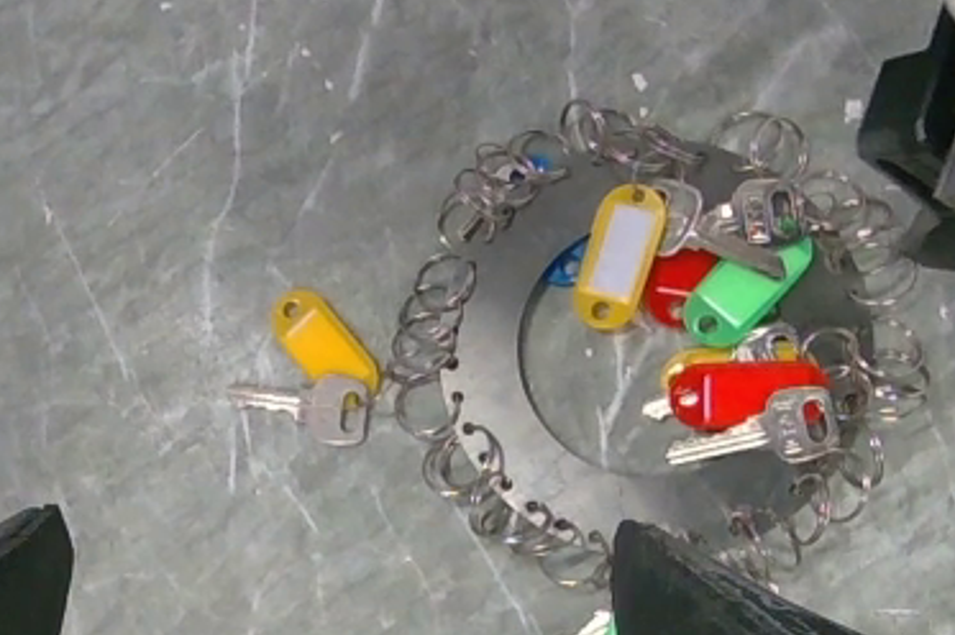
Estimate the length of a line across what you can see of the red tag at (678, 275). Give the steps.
Actual size ≈ 2.6 cm
Opposite edges: (656, 316), (693, 249)
Size in pixels = √((693 − 656)² + (316 − 249)²) = 77 px
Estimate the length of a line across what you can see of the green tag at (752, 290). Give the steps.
Actual size ≈ 2.2 cm
Opposite edges: (724, 262), (771, 309)
Size in pixels = √((771 − 724)² + (309 − 262)²) = 66 px
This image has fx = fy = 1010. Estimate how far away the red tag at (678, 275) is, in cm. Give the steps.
Distance = focal length × actual size ÷ size in pixels = 1010 × 2.6 ÷ 77 = 34.1 cm
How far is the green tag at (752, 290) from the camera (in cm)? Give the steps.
Distance = focal length × actual size ÷ size in pixels = 1010 × 2.2 ÷ 66 = 33.7 cm
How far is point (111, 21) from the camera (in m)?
0.39
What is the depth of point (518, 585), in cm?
34.1
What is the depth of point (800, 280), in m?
0.33
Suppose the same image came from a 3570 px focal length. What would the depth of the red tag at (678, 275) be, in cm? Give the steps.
Distance = focal length × actual size ÷ size in pixels = 3570 × 2.6 ÷ 77 = 120.5 cm
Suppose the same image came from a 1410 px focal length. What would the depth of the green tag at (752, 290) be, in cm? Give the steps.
Distance = focal length × actual size ÷ size in pixels = 1410 × 2.2 ÷ 66 = 47.0 cm
